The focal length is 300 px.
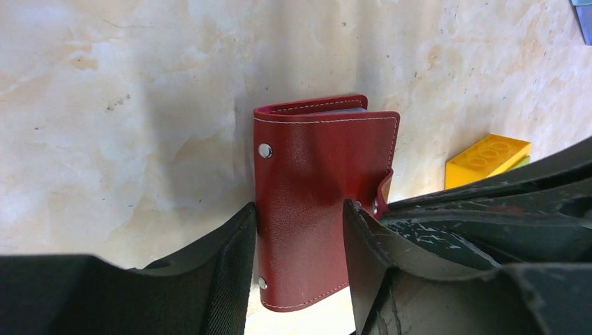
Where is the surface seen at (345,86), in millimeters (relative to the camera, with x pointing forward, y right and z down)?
(160, 24, -43)

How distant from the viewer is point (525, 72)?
0.855ft

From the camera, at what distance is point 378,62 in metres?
0.166

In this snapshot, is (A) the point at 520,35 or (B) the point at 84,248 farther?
(A) the point at 520,35

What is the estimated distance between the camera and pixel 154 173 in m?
0.122

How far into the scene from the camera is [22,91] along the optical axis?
0.093 m

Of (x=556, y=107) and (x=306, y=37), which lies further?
(x=556, y=107)

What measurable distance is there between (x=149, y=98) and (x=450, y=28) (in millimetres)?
182

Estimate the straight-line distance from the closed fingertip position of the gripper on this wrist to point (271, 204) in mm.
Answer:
17

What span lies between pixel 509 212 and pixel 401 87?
0.101 metres

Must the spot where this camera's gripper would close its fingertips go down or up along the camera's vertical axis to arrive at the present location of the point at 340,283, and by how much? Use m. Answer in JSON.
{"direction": "down", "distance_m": 0.048}

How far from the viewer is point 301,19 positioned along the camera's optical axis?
134mm

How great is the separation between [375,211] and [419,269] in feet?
0.324

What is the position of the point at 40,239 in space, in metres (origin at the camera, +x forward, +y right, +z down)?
(0.108, -0.094, 0.026)

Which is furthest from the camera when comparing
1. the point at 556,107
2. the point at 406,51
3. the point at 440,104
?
the point at 556,107

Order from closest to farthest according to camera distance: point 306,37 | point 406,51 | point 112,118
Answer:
point 112,118
point 306,37
point 406,51

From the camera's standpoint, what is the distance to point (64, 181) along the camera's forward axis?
0.106 metres

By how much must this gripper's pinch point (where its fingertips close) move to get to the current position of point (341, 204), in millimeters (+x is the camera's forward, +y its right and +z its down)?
(6, 21, 0)

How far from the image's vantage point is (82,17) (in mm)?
94

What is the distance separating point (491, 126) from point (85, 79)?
28.4 cm

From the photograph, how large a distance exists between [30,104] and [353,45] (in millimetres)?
134

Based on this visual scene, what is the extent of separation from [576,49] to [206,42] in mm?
372

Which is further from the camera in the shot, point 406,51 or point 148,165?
point 406,51

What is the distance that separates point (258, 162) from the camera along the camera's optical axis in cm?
13.4

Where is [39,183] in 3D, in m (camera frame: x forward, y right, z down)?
(0.102, -0.090, 0.006)

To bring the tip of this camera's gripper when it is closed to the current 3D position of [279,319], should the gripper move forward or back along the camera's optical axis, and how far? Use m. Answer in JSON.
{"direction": "forward", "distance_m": 0.042}

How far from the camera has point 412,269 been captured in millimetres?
65
